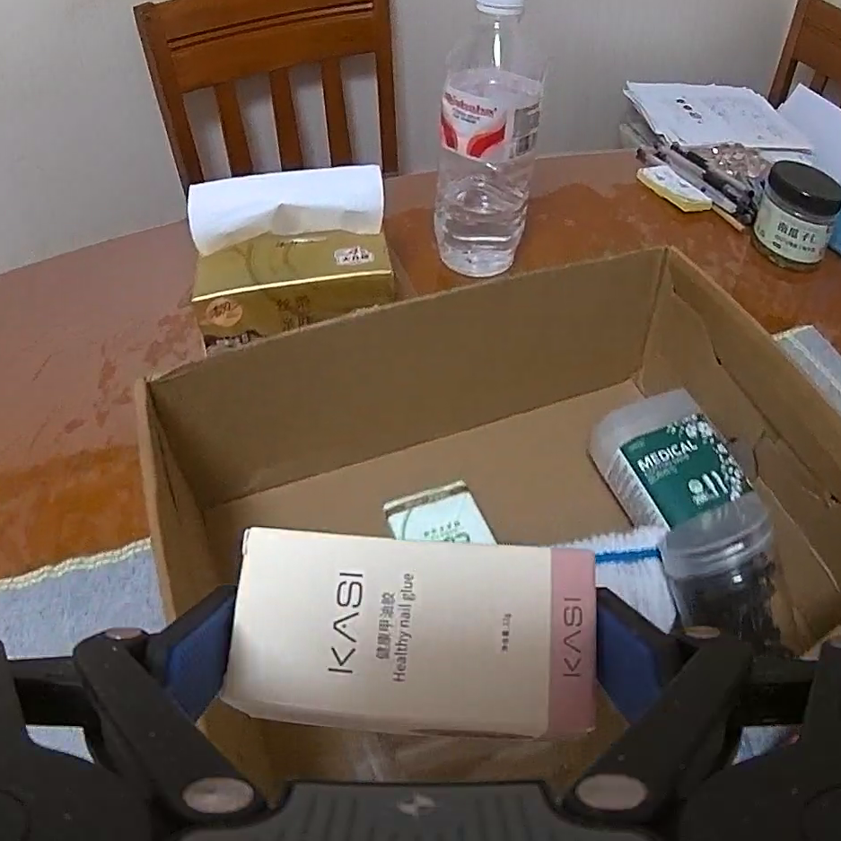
If an object sitting exactly at the photo's centre swapped places with the cardboard box at (255,288), which way would the cardboard box at (255,288) move, left or right? -> right
If air were blown at the cardboard box at (255,288) from the photo's middle outward, which way would the cardboard box at (255,288) be pushed, right or left? -> left
